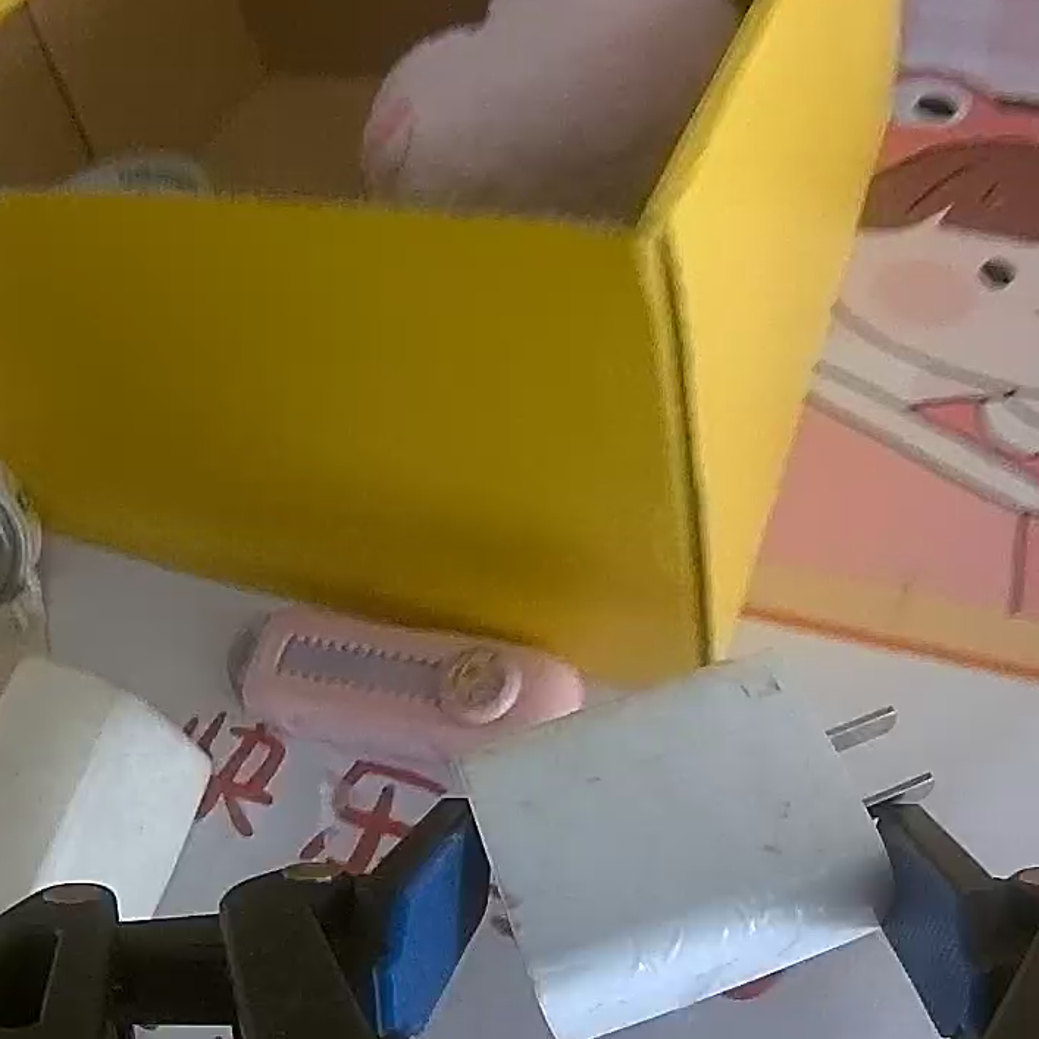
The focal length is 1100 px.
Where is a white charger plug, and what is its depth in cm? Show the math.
Position in the image: (684, 850)
Edges: (507, 904), (849, 776)
Size in the image = √((849 - 507)² + (904 - 776)²) = 365 px
Actual size ≈ 4.3 cm
Distance from the camera = focal length · actual size / size in the image = 1100 · 4.3 / 365 = 13.0 cm
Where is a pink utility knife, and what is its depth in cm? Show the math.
Position in the image: (404, 684)
Edges: (397, 741), (417, 631)
Size in the image = √((417 - 397)² + (741 - 631)²) = 112 px
Actual size ≈ 2.2 cm
Distance from the camera = focal length · actual size / size in the image = 1100 · 2.2 / 112 = 21.6 cm
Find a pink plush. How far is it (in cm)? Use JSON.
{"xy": [551, 58], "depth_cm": 24.2}
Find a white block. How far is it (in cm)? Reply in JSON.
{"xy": [66, 807], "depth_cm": 16.9}
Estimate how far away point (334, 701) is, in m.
0.21
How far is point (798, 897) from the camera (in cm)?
12.0
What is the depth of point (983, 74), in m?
0.33
